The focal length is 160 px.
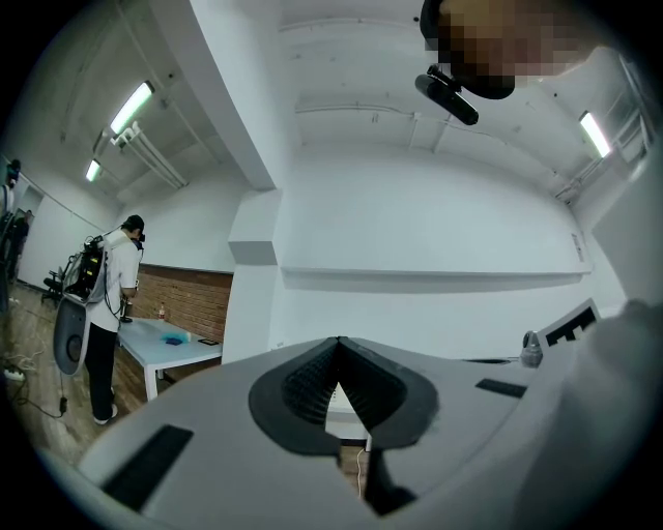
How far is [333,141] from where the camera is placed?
164.0 cm

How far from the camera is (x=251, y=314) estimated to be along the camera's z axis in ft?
3.409

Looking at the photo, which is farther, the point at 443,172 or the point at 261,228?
the point at 443,172

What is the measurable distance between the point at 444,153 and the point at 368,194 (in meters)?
1.368

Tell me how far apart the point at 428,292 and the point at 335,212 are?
102.3cm

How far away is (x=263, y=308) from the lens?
104.5 cm

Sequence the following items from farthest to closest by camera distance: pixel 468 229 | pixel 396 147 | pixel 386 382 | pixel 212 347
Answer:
1. pixel 396 147
2. pixel 468 229
3. pixel 212 347
4. pixel 386 382

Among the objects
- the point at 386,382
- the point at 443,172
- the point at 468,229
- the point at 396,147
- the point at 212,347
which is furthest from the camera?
the point at 396,147

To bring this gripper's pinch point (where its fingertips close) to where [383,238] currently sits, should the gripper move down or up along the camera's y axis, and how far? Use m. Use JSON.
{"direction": "up", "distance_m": 0.240}

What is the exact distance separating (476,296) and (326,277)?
1349 millimetres

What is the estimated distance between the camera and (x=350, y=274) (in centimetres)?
126.4

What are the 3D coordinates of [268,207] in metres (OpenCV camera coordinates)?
(-0.513, -0.438, 1.155)

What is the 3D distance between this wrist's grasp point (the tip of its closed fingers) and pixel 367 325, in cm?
113.1

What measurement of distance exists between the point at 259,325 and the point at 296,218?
89.9 centimetres

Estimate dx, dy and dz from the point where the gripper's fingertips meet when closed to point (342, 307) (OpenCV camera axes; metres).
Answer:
(0.061, 0.301, 1.076)

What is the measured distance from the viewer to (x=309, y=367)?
0.073 metres

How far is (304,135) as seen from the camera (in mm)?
1570

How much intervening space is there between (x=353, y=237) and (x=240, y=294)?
98.4 centimetres

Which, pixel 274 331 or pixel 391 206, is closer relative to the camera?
pixel 274 331

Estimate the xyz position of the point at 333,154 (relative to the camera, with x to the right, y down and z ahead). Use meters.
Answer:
(-0.004, -1.219, 1.563)

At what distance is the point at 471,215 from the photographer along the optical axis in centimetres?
119.4

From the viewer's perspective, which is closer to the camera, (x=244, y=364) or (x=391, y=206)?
(x=244, y=364)

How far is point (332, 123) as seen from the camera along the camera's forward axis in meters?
1.420

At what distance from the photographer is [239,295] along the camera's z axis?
3.580ft

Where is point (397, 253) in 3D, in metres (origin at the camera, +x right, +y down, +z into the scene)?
(0.481, -0.071, 1.131)

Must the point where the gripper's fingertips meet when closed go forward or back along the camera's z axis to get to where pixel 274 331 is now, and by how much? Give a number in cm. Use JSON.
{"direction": "forward", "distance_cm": 93.5}

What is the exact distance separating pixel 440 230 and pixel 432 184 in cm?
54.9
